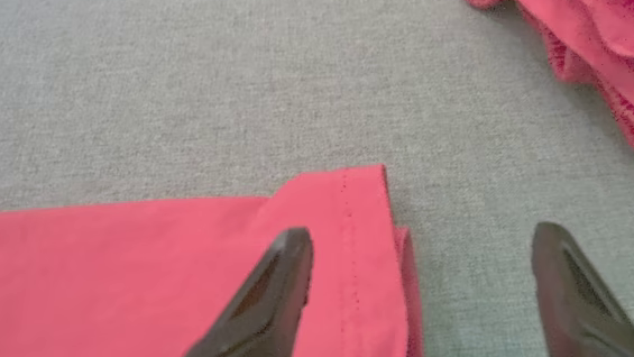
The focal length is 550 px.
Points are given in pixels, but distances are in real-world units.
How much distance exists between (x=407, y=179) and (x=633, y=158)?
8.3 centimetres

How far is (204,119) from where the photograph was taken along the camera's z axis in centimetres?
22.8

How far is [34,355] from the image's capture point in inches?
6.40

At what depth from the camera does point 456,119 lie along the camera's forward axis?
0.684 feet

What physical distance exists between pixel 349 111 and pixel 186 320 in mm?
102

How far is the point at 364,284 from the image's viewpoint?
14.5 centimetres

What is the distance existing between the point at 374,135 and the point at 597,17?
0.088 metres

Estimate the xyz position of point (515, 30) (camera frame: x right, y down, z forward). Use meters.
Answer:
(0.087, -0.066, 0.236)

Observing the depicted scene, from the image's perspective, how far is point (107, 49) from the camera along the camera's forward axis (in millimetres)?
266

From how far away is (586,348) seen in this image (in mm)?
74

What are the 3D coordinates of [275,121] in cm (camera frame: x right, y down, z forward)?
(-1.5, -2.2, 22.1)

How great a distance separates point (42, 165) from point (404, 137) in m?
0.136

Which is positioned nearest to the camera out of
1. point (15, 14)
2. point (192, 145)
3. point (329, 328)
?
point (329, 328)

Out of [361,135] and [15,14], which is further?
[15,14]

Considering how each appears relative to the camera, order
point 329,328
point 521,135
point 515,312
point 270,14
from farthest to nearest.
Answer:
point 270,14, point 521,135, point 515,312, point 329,328

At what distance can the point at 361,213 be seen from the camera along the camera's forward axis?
0.163 m

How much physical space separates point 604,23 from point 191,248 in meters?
0.149

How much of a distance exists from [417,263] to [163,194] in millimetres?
94

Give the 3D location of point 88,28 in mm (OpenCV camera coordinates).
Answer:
(-105, -69, 280)

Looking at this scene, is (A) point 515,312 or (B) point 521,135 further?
(B) point 521,135

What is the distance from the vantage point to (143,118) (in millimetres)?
234

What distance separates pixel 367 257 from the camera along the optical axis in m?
0.151

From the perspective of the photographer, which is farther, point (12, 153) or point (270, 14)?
point (270, 14)
